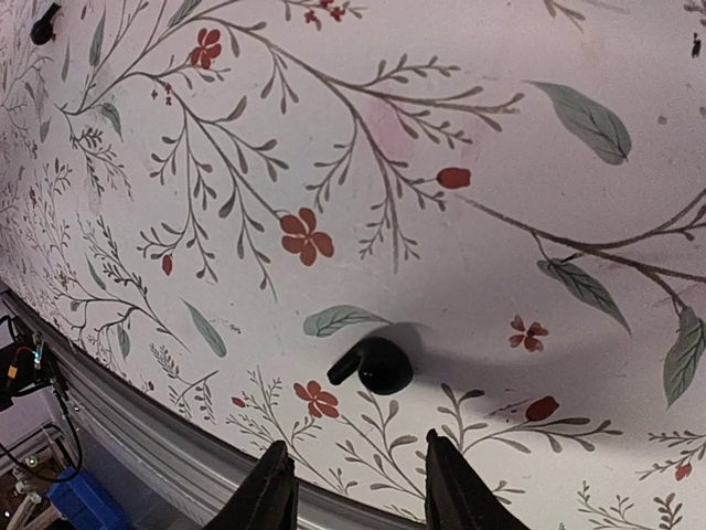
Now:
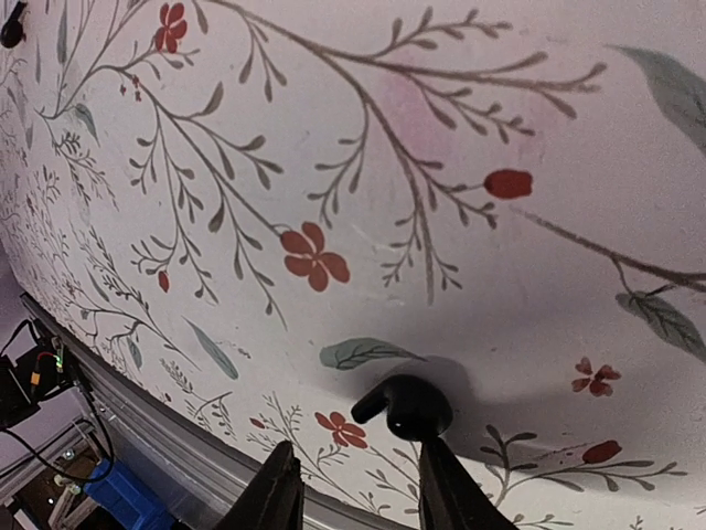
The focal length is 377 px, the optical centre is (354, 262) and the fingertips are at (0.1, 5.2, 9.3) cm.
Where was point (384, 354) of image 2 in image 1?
[357, 320]
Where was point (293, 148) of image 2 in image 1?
[299, 150]
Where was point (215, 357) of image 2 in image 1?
[207, 335]
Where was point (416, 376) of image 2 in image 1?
[383, 338]
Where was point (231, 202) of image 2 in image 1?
[241, 192]
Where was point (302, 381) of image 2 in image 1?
[285, 352]
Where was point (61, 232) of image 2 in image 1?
[64, 222]
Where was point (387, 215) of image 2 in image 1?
[365, 202]
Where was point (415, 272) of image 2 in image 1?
[384, 246]
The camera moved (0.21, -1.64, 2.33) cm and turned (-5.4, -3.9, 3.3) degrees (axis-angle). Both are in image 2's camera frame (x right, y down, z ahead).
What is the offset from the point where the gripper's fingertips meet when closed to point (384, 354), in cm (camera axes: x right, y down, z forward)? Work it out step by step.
Same point in image 1: (357, 320)
Lens distortion: small
With the camera's turn undone = (357, 320) rotated by (5.4, 3.9, -3.3) degrees = (385, 283)
Parallax in y = 283 - 354 = -71 px
Pixels from centre = 283 - 262 = 21 px
Depth = (focal length · move down - pixels from centre · move ahead) / parallax = (377 · (-1.64) - 21 · 2.33) / (-71) = (-618.28 - 48.93) / (-71) = -667.21 / (-71) = 9.4 cm
Right of the camera = (x - centre x) · depth / focal length = (384 - 354) · 9.4 / 377 = 0.7 cm
Down from the camera = (y - centre y) · depth / focal length = (354 - 262) · 9.4 / 377 = 2.3 cm
From the fingertips = (right, down, depth) - fingertips = (0.7, 2.3, 9.4) - (0.1, 5.2, 9.3) = (0.6, -2.9, 0.1) cm
Is that point where the fingertips would close? no
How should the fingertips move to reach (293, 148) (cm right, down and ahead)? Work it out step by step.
Same point in image 1: (299, 150)
Lens distortion: small
With the camera's turn undone = (299, 150) rotated by (5.4, 3.9, -3.3) degrees = (316, 114)
Parallax in y = 114 - 148 = -34 px
Pixels from centre = 114 - 262 = -148 px
Depth = (focal length · move down - pixels from centre · move ahead) / parallax = (377 · (-1.64) - (-148) · 2.33) / (-34) = (-618.28 - (-344.84)) / (-34) = -273.44 / (-34) = 8.0 cm
Right of the camera = (x - centre x) · depth / focal length = (293 - 354) · 8.0 / 377 = -1.3 cm
Down from the camera = (y - centre y) · depth / focal length = (148 - 262) · 8.0 / 377 = -2.4 cm
From the fingertips = (right, down, depth) - fingertips = (-1.3, -2.4, 8.0) - (0.1, 5.2, 9.3) = (-1.4, -7.6, -1.3) cm
Is that point where the fingertips would close? no
